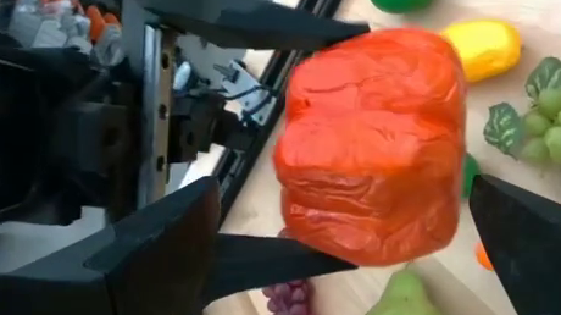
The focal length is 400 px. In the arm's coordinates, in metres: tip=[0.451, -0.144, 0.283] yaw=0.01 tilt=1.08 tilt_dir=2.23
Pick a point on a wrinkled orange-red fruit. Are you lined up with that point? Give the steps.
Wrinkled orange-red fruit: at (371, 144)
Spot straight below the gripper: (344, 190)
Gap right in the image: about 0.014 m
Gap up in the image: about 0.009 m
Image right, in the arm's axes = (cos(yaw), sin(yaw)) = (cos(0.01), sin(0.01)) = (1.000, 0.010)
Image up, in the arm's axes = (-sin(yaw), cos(yaw)) = (-0.010, 1.000)
Move = gap right * image right + gap up * image up = 0.014 * (1.000, 0.010) + 0.009 * (-0.010, 1.000) = (0.014, 0.009) m
Target = tip + move = (0.451, -0.144) + (0.014, 0.009) = (0.465, -0.135) m
Distance to move = sqrt(0.014^2 + 0.009^2) = 0.017 m
Lined up (within 0.02 m)? 0.017 < 0.02, so yes
